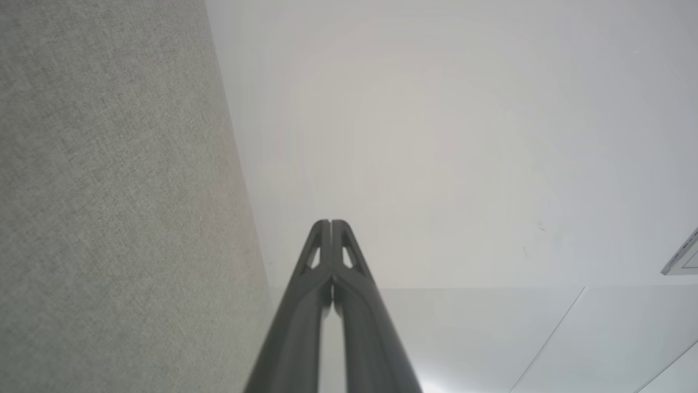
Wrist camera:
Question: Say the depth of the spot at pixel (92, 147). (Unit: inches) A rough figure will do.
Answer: 6 inches

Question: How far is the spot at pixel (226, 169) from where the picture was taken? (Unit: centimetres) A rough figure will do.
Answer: 35 centimetres

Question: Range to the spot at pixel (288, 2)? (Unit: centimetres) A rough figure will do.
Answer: 41 centimetres

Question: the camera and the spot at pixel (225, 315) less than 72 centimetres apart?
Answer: yes

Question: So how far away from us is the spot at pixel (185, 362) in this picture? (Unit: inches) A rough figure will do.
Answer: 9 inches

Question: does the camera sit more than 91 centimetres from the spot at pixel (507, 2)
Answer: no

